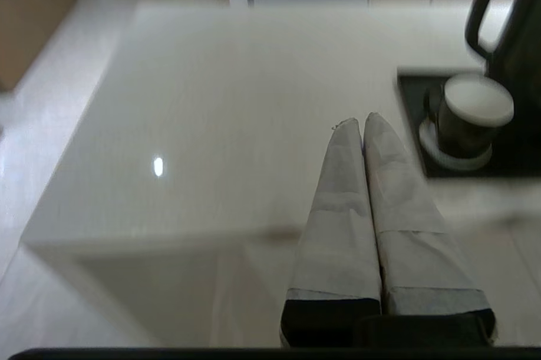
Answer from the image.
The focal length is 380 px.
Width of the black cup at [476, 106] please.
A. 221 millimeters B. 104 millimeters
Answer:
B
